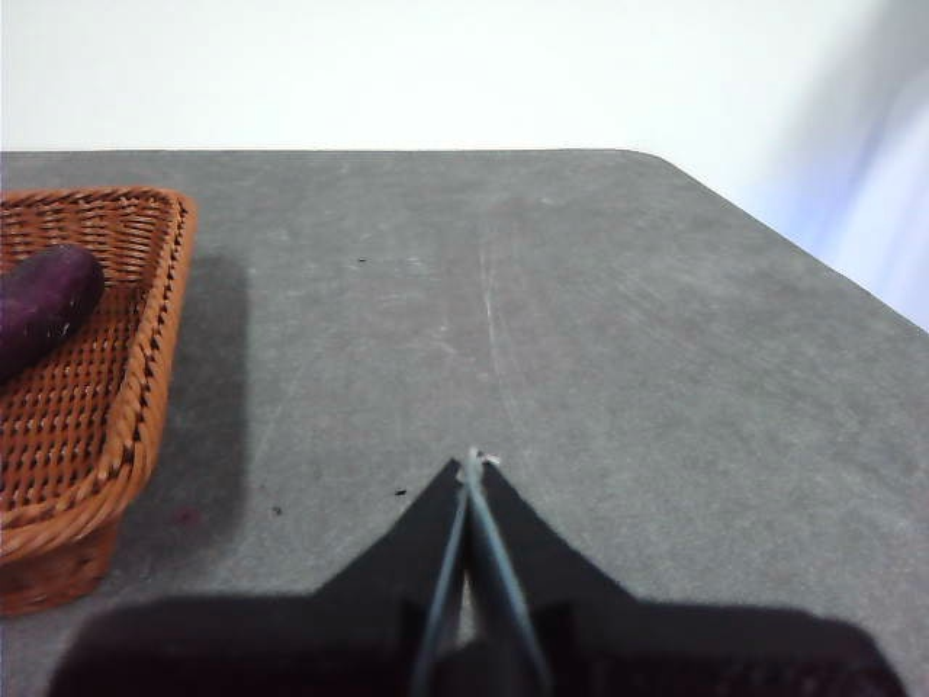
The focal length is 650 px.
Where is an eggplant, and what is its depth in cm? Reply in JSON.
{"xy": [52, 289], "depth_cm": 33.8}
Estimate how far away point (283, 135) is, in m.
0.70
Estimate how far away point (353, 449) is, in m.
0.32
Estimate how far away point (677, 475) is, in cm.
32.4
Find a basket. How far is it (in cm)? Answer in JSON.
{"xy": [82, 417], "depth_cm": 31.0}
